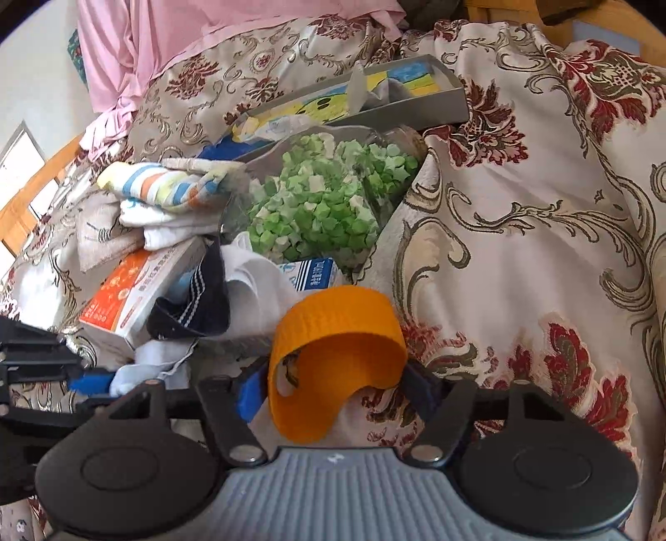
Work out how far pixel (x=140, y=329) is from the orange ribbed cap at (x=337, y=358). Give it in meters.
They're about 0.171 meters apart.
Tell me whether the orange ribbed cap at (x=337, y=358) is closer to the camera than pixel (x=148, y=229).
yep
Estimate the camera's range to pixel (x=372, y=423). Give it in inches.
Maybe 5.6 inches.
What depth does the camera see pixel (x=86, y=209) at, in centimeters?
Somewhere near 23.2 centimeters.
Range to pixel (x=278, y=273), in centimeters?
Roughly 15.6 centimeters.
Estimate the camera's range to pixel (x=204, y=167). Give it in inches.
Maybe 9.9 inches.
